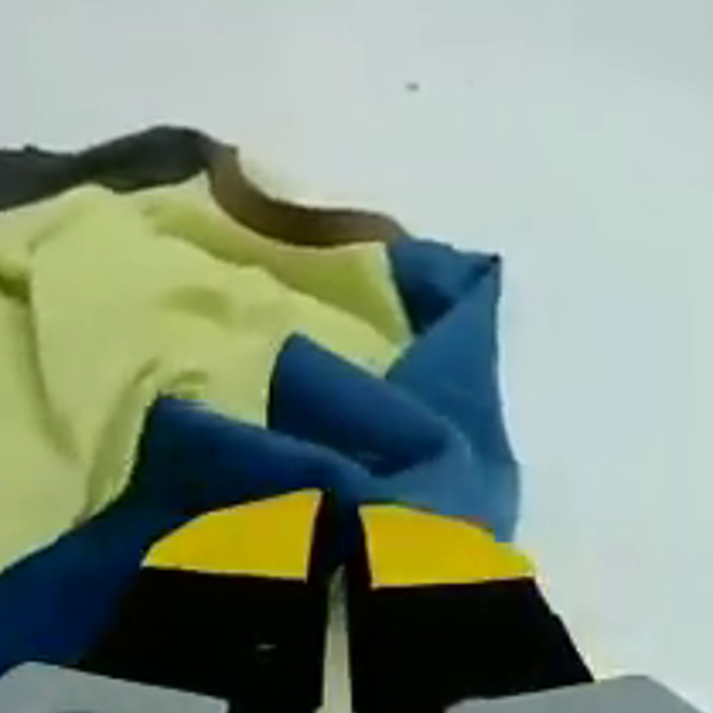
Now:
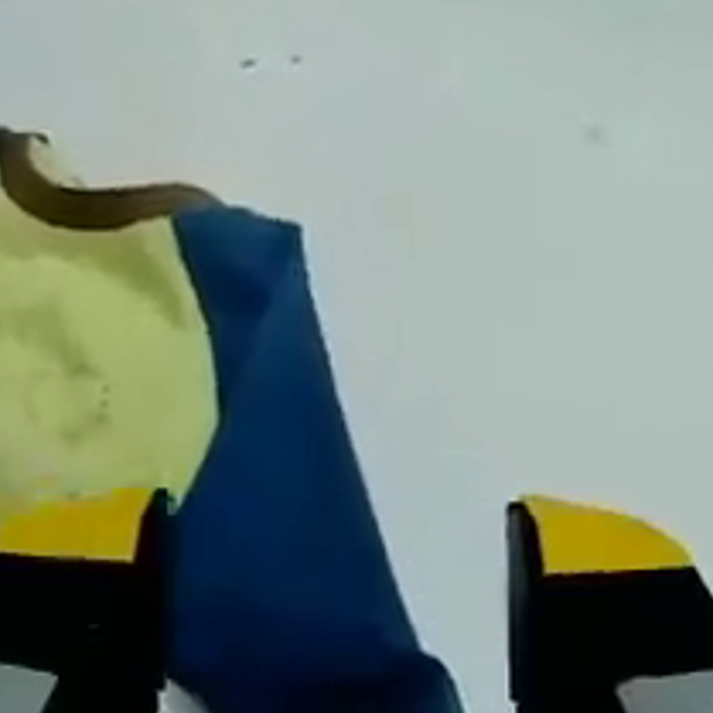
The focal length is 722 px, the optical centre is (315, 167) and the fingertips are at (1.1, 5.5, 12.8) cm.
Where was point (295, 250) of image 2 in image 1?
[494, 284]
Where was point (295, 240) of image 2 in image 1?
[495, 274]
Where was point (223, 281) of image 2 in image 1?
[431, 308]
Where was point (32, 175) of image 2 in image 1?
[244, 186]
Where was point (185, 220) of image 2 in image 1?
[391, 243]
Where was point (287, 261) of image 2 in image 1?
[486, 294]
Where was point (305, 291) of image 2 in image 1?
[493, 323]
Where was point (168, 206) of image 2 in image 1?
[376, 232]
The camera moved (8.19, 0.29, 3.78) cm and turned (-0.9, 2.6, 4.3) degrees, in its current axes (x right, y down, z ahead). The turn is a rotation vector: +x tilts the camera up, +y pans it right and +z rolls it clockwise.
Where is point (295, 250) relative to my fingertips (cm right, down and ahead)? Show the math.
Match in image 1: (494, 284)
Lens distortion: small
With the camera's turn undone = (494, 284) rotated by (0.9, -2.6, -4.3) degrees = (467, 259)
Shift in x = 467 - 295 = 172 px
Pixels from centre = 467 - 315 = 152 px
Depth = (focal length * move right - pixels from centre * move ahead) / shift = (722 * 8.19 - 152 * 3.78) / 172 = (5913.18 - 574.56) / 172 = 5338.62 / 172 = 31.0 cm
Right of the camera = (x - centre x) * depth / focal length = (295 - 315) * 31.0 / 722 = -0.9 cm
Down from the camera = (y - centre y) * depth / focal length = (250 - 167) * 31.0 / 722 = 3.6 cm
From the fingertips = (right, down, depth) - fingertips = (-0.9, 3.6, 31.0) - (1.1, 5.5, 12.8) = (-2.0, -1.9, 18.2) cm
Would the fingertips close on that exact spot? no
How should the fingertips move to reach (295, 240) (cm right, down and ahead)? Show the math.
Match in image 1: (495, 274)
Lens distortion: small
With the camera's turn undone = (495, 274) rotated by (0.9, -2.6, -4.3) degrees = (467, 249)
Shift in x = 467 - 295 = 172 px
Pixels from centre = 467 - 315 = 152 px
Depth = (focal length * move right - pixels from centre * move ahead) / shift = (722 * 8.19 - 152 * 3.78) / 172 = (5913.18 - 574.56) / 172 = 5338.62 / 172 = 31.0 cm
Right of the camera = (x - centre x) * depth / focal length = (295 - 315) * 31.0 / 722 = -0.9 cm
Down from the camera = (y - centre y) * depth / focal length = (240 - 167) * 31.0 / 722 = 3.1 cm
From the fingertips = (right, down, depth) - fingertips = (-0.9, 3.1, 31.0) - (1.1, 5.5, 12.8) = (-2.0, -2.4, 18.2) cm
Would the fingertips close on that exact spot? no
